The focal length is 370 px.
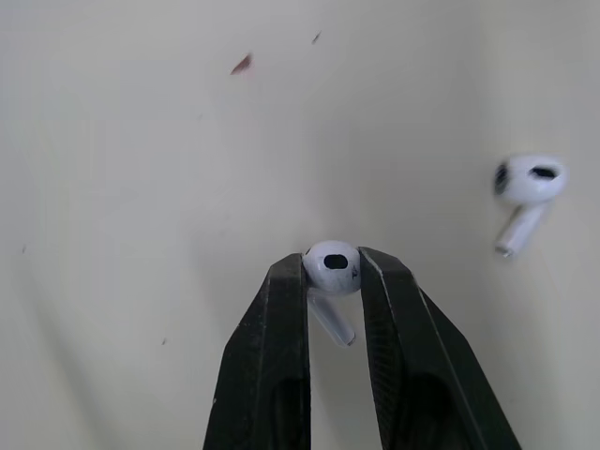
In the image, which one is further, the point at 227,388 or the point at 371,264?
the point at 371,264

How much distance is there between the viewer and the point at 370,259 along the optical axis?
88mm

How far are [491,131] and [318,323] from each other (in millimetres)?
76

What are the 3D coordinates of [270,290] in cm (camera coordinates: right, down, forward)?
(-0.6, 1.3, 7.6)

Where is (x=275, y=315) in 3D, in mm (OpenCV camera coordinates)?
(-5, 17, 70)

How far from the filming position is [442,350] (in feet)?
0.206

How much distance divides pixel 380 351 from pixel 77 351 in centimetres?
10.2

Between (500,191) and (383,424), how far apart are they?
0.077m

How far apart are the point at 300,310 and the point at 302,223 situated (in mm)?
45

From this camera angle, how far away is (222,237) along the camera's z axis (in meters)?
0.112

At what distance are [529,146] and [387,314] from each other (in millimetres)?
75

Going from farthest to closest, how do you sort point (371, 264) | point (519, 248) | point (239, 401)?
point (519, 248), point (371, 264), point (239, 401)

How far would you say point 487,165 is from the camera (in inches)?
4.28

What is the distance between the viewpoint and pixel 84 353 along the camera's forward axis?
119 mm

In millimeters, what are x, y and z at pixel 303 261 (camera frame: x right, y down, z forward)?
(1, 9, 95)

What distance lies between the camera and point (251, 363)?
0.063 m

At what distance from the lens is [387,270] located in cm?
8.0

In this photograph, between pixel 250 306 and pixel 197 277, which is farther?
pixel 197 277

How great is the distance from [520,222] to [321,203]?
0.060 meters

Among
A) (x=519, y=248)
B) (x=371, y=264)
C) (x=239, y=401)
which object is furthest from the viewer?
(x=519, y=248)

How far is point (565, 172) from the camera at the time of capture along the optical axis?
0.348 ft

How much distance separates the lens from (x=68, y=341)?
0.119 m
